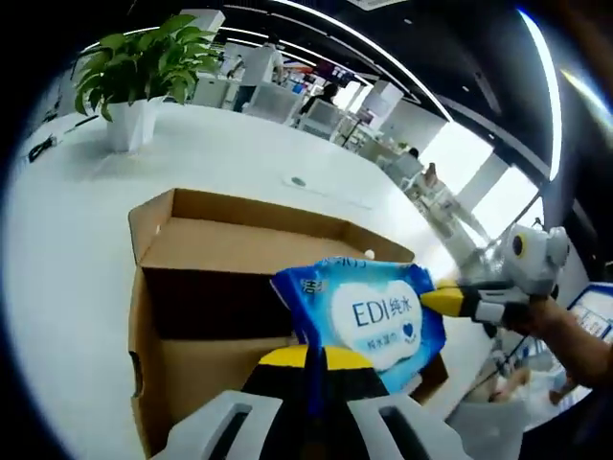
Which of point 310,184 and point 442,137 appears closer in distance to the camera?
point 310,184

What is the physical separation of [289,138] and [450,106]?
511.3 cm

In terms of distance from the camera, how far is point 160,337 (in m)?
0.143

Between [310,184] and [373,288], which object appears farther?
[310,184]

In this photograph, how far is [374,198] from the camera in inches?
26.67

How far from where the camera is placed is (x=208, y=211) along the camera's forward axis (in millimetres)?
248

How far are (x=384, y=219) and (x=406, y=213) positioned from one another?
0.250 metres

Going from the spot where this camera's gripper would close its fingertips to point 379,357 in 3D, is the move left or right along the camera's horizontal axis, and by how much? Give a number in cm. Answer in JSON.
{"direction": "right", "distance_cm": 4.8}

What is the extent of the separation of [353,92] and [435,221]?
443.6 cm

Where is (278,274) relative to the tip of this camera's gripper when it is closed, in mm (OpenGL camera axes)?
(-22, 37, -2)

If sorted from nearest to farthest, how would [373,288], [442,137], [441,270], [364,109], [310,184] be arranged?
[373,288] → [310,184] → [441,270] → [364,109] → [442,137]

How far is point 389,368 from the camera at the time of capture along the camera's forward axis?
0.433ft

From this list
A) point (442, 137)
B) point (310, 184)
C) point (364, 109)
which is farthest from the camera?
point (442, 137)

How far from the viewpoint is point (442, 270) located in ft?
1.950

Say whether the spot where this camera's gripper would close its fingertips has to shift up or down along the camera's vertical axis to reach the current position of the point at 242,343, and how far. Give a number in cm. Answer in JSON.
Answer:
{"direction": "down", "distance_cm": 4.6}

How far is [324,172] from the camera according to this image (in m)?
0.614

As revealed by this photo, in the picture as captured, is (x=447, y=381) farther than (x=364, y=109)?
No

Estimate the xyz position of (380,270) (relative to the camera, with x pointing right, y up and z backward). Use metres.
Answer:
(0.057, -0.016, -0.176)

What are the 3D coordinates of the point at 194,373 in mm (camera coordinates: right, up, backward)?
(-118, -116, -144)

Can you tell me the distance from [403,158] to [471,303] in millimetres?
3136

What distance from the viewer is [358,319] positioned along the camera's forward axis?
0.445 feet

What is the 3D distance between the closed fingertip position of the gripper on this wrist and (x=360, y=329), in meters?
0.034

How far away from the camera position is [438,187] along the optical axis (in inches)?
147.70

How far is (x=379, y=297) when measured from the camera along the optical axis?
6.35 inches

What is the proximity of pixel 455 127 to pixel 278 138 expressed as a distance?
5.118 metres

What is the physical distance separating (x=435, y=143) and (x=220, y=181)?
539.8 cm

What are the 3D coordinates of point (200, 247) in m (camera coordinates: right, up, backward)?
(-0.106, 0.005, -0.164)
